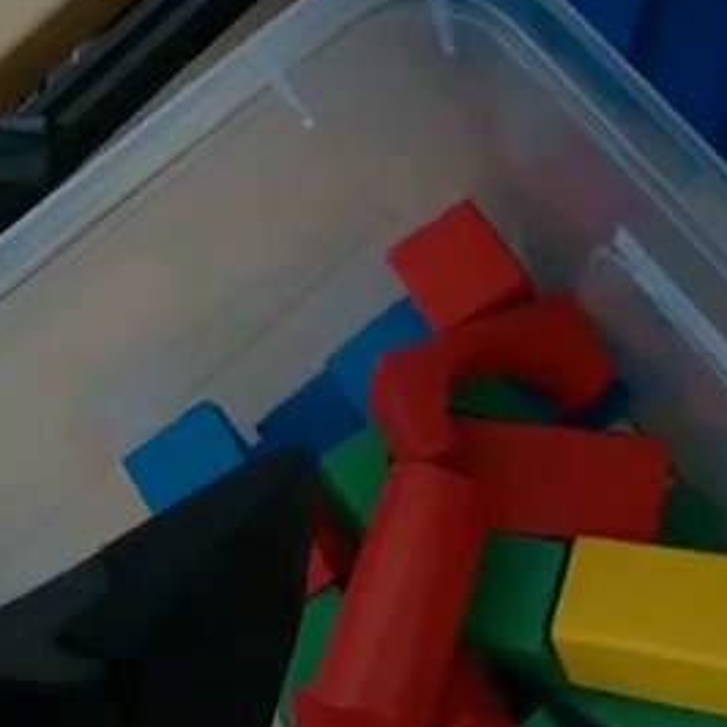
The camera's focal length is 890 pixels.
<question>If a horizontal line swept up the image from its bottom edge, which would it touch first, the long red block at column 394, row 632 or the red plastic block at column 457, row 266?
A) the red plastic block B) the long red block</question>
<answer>B</answer>
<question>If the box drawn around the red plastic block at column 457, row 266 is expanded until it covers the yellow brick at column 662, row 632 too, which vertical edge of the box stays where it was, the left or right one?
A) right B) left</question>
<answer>B</answer>
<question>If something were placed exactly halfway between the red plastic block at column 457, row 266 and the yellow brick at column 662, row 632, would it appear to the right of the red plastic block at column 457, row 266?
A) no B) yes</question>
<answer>B</answer>
